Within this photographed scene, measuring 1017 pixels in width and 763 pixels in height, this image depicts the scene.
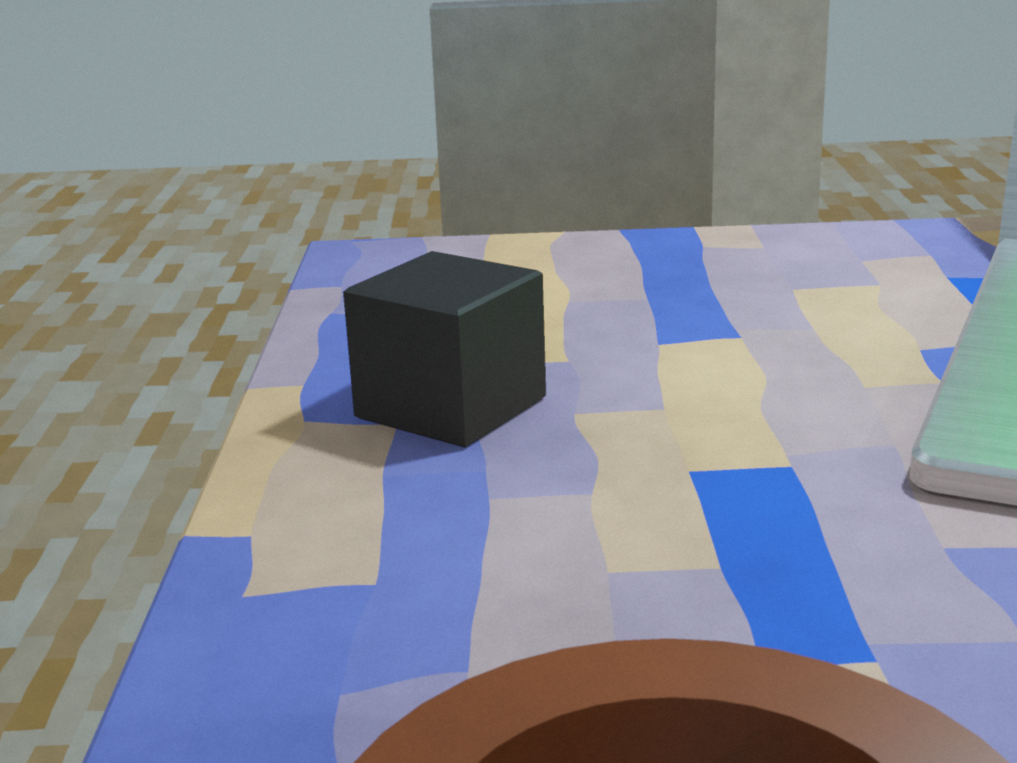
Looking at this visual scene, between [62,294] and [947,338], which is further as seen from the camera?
[62,294]

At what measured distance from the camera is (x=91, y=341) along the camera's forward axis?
125.36 inches

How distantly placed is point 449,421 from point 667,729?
0.687 ft

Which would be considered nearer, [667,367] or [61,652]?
[667,367]

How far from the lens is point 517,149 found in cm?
227.7

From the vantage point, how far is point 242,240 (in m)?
3.89

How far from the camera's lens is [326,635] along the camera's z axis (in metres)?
0.34

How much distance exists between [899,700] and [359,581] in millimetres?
170

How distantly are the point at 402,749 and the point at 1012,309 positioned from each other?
0.35m

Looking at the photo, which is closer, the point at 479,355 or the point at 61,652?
the point at 479,355

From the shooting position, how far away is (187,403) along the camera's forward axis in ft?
9.26

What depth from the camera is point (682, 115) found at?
225.6 cm

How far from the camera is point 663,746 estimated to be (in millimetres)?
235

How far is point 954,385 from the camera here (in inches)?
17.16

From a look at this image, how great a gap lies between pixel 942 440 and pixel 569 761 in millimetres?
210

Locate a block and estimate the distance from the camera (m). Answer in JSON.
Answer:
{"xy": [446, 346], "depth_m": 0.422}

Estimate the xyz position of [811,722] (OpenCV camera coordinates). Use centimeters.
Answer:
(5.0, 5.6, 22.3)

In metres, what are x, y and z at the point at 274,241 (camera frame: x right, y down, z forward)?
(-0.666, -0.399, 3.875)
